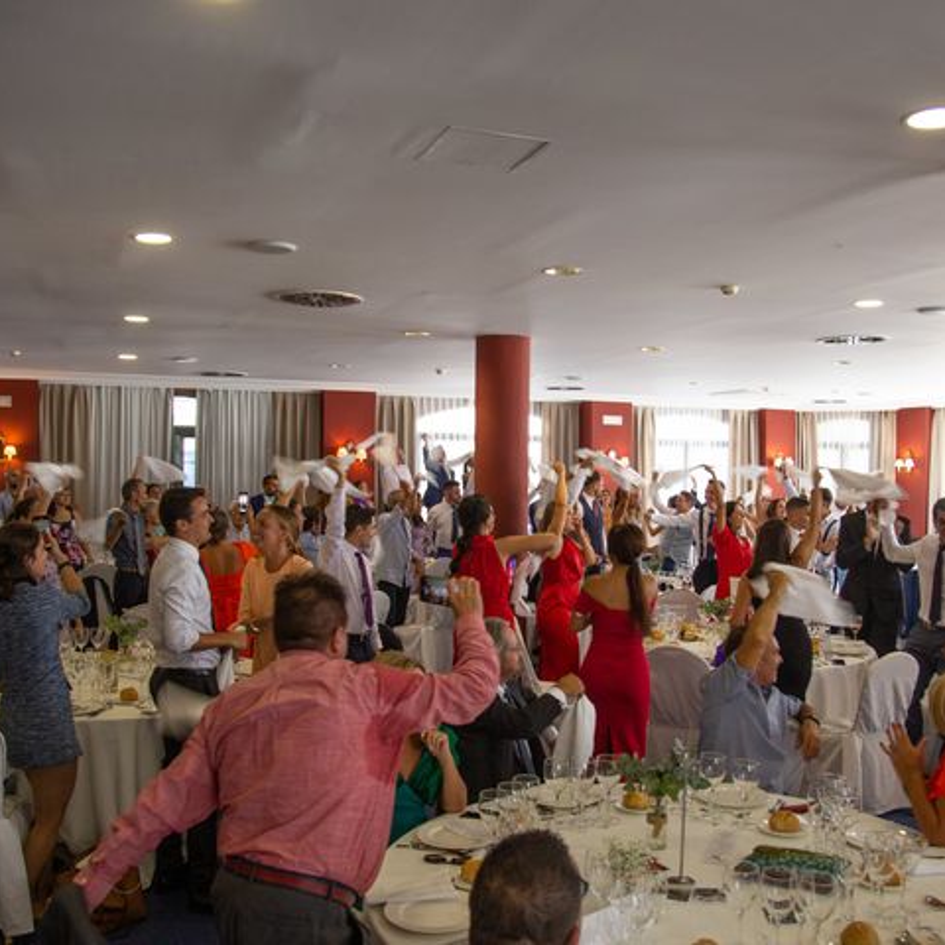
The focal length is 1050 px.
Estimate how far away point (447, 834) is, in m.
3.094
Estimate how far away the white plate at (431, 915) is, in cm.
256.2
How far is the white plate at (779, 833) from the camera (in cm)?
318.2
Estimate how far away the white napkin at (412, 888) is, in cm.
268.6
